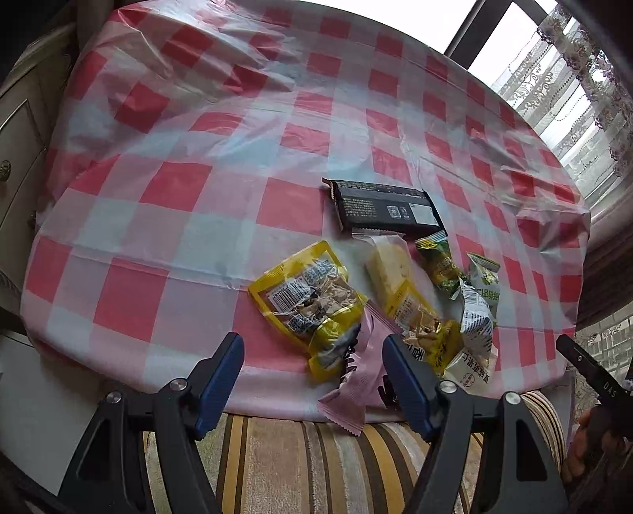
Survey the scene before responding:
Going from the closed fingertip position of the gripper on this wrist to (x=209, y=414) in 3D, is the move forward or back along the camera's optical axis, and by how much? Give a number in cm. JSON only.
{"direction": "back", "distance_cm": 6.5}

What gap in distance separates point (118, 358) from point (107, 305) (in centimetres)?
4.1

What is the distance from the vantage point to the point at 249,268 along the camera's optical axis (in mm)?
177

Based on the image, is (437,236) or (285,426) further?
(437,236)

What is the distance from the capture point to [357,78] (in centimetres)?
32.2

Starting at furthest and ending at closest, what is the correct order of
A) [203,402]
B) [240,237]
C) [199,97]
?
[199,97] > [240,237] > [203,402]

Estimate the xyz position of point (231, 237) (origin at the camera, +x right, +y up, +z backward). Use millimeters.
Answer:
(-63, 28, -183)

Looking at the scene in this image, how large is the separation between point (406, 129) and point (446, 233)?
0.22 meters

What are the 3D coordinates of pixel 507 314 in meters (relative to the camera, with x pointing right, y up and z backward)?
(0.252, -0.053, -0.236)

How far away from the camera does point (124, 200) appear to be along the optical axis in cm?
16.7

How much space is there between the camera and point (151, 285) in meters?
0.15

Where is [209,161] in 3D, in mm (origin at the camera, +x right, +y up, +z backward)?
(-102, 111, -207)

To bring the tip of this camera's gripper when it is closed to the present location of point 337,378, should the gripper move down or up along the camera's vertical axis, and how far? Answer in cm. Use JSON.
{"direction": "down", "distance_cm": 3.9}

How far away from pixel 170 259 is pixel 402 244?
0.19 meters

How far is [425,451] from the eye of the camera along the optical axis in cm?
11.9

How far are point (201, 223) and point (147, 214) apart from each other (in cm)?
5.3

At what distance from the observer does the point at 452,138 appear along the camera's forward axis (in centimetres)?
35.4

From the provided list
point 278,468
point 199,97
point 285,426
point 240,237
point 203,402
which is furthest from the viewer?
point 199,97

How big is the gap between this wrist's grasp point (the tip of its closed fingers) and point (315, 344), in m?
0.03

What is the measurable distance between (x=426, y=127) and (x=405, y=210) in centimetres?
25.8

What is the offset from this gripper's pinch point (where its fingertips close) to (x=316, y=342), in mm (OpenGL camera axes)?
(3, -11, -25)

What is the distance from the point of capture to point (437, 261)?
21.1 centimetres

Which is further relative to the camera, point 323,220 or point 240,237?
point 323,220

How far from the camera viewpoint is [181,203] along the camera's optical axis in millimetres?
183

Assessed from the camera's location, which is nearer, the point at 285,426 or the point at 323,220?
the point at 285,426

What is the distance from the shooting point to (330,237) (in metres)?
0.21

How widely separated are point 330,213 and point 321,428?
0.18 m
